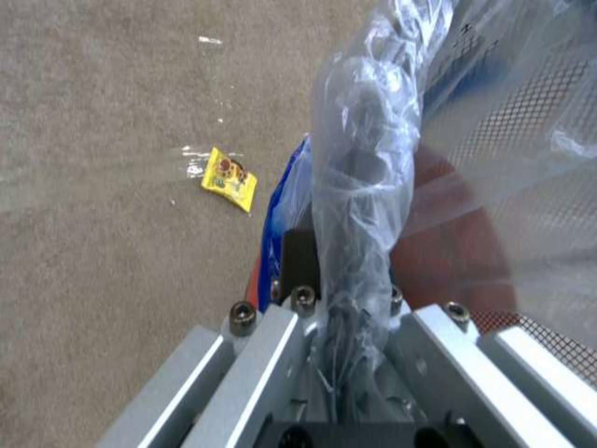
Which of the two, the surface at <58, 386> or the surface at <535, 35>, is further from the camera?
the surface at <58, 386>
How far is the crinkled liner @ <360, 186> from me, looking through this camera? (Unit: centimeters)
9.8 cm
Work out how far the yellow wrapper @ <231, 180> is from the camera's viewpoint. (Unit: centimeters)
49.0 cm
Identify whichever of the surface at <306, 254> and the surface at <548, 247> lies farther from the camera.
the surface at <548, 247>
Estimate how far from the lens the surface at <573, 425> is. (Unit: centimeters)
6.1 cm
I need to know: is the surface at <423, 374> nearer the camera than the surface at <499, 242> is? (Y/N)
Y
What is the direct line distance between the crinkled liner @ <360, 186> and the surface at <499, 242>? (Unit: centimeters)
15.9 cm
